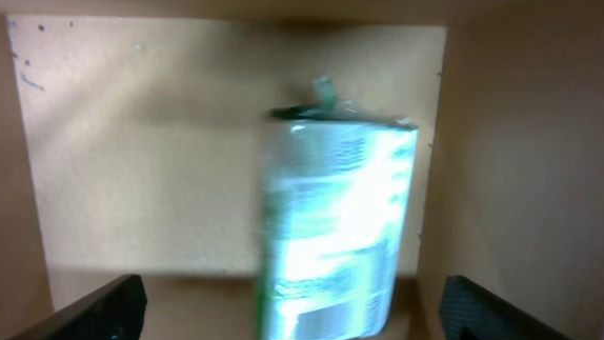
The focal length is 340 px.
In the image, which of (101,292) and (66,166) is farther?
(66,166)

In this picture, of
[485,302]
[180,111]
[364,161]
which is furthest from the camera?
[180,111]

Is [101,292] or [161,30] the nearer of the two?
[101,292]

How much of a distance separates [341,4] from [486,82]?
0.06m

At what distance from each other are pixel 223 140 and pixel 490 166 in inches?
4.12

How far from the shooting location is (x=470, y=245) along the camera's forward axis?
0.13 meters

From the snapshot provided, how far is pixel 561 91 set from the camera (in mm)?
91

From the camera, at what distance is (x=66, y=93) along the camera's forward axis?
0.14 metres

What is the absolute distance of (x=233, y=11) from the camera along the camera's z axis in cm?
12.4

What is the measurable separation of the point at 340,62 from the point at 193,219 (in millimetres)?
96

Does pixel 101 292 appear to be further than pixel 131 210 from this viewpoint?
No

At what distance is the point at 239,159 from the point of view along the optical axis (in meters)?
0.15

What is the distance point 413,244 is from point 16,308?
17.9 cm

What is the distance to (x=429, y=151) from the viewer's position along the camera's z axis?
158 mm

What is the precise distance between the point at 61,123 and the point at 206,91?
0.07 meters

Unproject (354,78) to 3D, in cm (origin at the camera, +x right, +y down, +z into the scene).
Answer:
(2.2, -3.9, 14.6)

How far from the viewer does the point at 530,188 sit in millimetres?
102

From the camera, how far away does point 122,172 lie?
0.15 m

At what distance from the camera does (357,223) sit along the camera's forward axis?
0.13 meters

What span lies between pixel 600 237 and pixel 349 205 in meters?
0.07

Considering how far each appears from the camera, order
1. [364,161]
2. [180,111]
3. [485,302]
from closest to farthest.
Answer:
[485,302] → [364,161] → [180,111]

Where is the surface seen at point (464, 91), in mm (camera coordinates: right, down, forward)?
(63, -31, 134)

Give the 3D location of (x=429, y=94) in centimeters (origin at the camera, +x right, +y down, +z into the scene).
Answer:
(5.5, -3.3, 15.1)
